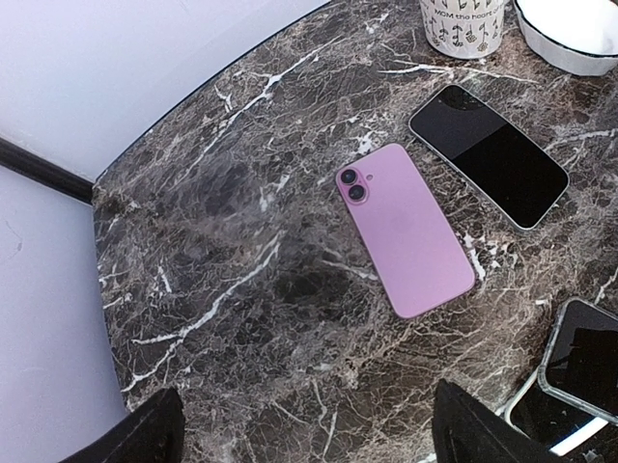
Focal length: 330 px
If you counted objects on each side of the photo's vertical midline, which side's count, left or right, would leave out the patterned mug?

left

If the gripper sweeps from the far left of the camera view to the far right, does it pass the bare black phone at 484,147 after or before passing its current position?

after

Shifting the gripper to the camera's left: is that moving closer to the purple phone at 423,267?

no

